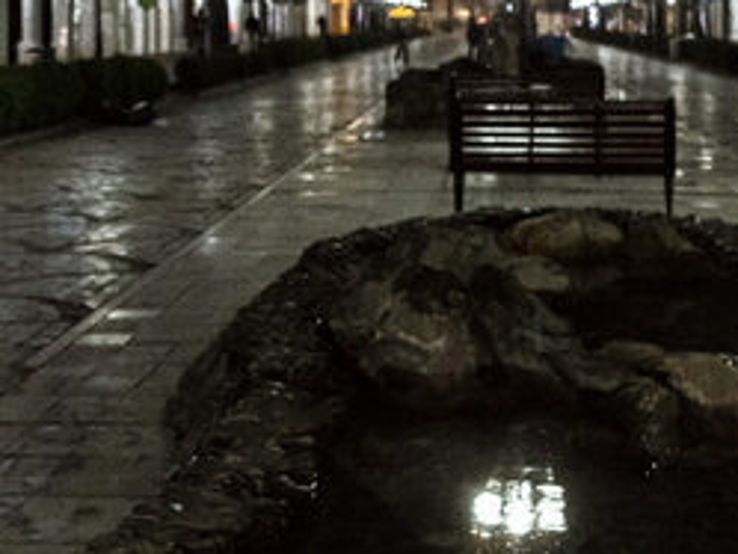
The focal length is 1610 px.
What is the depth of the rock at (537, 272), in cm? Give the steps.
Edges: (510, 261), (571, 281)
True size ≈ 32.4 cm
Apparent size = √((571 - 510)² + (281 - 261)²) = 64 px
Distance from the camera = focal length × true size / apparent size = 1610 × 32.4 / 64 = 815.1 cm
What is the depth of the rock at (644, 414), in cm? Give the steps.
Edges: (650, 378), (650, 457)
True size ≈ 28.7 cm
Apparent size = 457 - 378 = 79 px
Distance from the camera = focal length × true size / apparent size = 1610 × 28.7 / 79 = 584.9 cm
